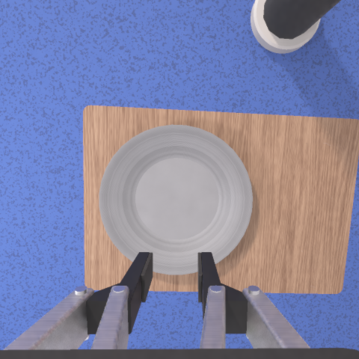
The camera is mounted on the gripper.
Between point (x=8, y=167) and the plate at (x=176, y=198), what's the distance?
approximately 23.8 cm

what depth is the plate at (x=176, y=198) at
approximately 40.8 cm

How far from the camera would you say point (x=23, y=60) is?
approximately 39.2 cm

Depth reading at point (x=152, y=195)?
approximately 40.8 cm

